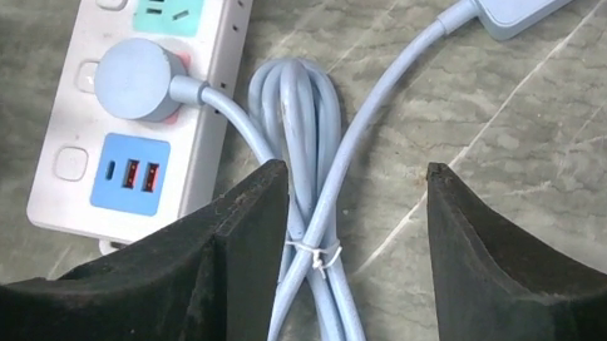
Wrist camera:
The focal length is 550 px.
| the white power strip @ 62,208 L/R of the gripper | left |
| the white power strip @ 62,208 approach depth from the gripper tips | 1.6in |
